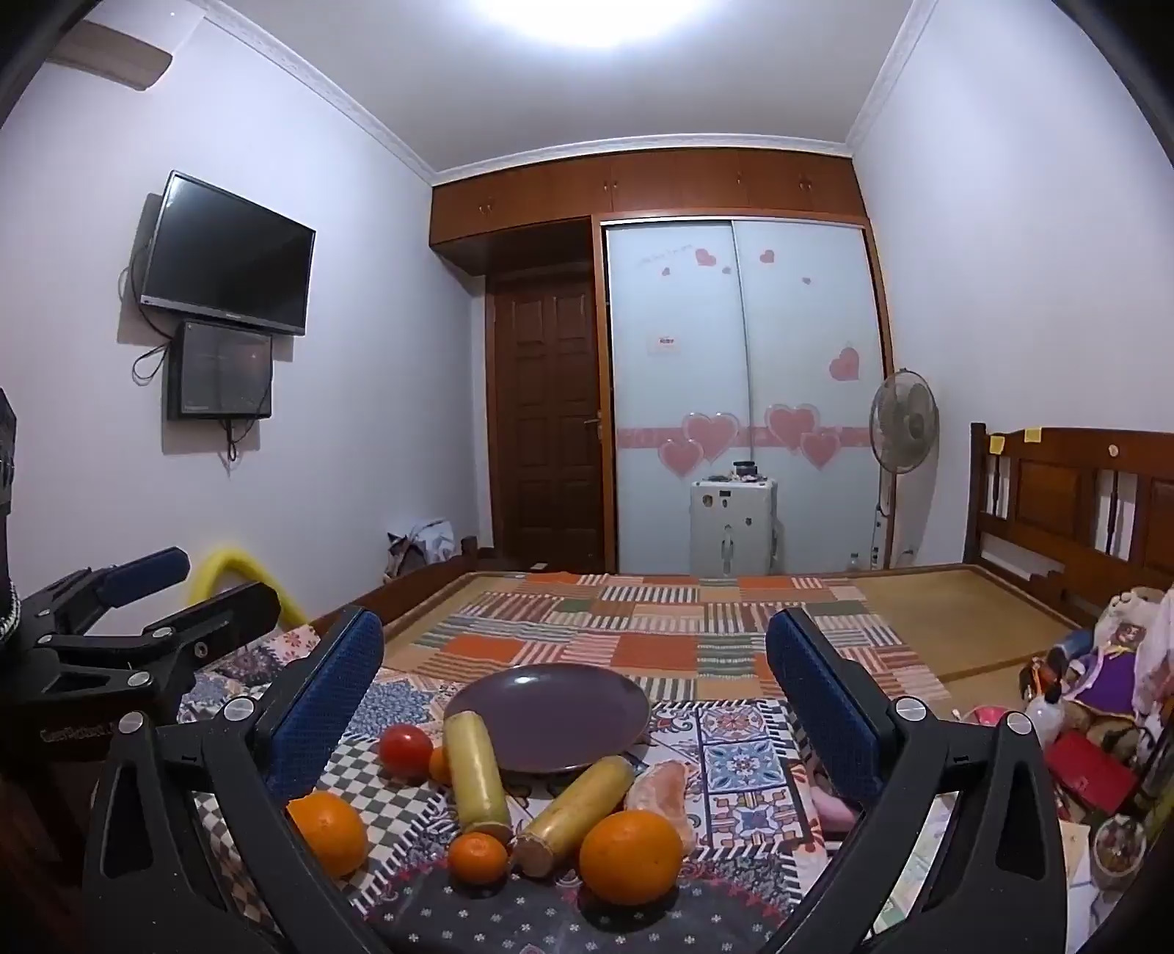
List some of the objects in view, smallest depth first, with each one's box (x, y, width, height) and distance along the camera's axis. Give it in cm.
- orange fruit: [577, 809, 107, 97]; 18.4 cm
- orange fruit: [287, 791, 81, 87]; 19.0 cm
- orange fruit: [448, 832, 60, 53]; 20.0 cm
- yellow-green cylindrical vegetable: [514, 755, 121, 122]; 22.0 cm
- yellow-green cylindrical vegetable: [443, 711, 69, 133]; 25.6 cm
- pink raw meat piece: [624, 760, 72, 95]; 27.6 cm
- orange fruit: [428, 746, 24, 39]; 30.2 cm
- red tomato: [379, 724, 55, 57]; 30.7 cm
- purple plate: [445, 663, 205, 111]; 40.5 cm
- electric fan: [869, 368, 70, 107]; 146.1 cm
- white mini fridge: [690, 478, 87, 100]; 182.2 cm
- sliding door wardrobe: [603, 217, 281, 358]; 207.2 cm

